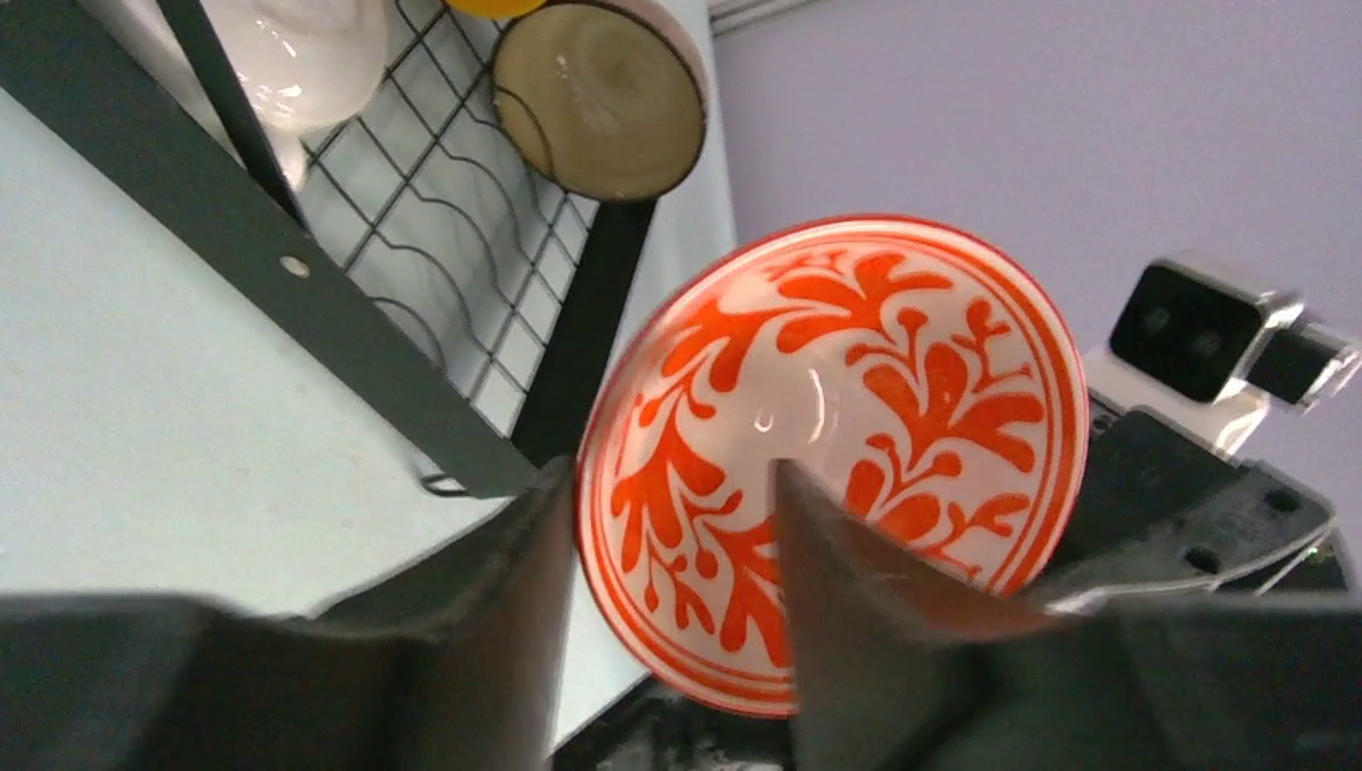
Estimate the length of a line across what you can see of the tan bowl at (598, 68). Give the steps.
Physical size ≈ 12.5 cm
Edges: (497, 100), (705, 100)
Size in pixels = 705 − 497 = 208 px
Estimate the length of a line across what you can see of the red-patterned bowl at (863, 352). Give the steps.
Physical size ≈ 11.3 cm
Edges: (588, 579), (1061, 319)
Size in pixels = √((1061 − 588)² + (579 − 319)²) = 540 px
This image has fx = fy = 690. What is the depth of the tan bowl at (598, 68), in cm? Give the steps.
Depth = focal length × physical size / size in pixels = 690 × 12.5 / 208 = 41.5 cm
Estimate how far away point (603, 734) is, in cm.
46.7
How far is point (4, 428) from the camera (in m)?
0.202
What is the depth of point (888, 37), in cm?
81.7
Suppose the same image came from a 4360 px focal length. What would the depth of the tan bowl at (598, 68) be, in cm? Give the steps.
Depth = focal length × physical size / size in pixels = 4360 × 12.5 / 208 = 262.0 cm
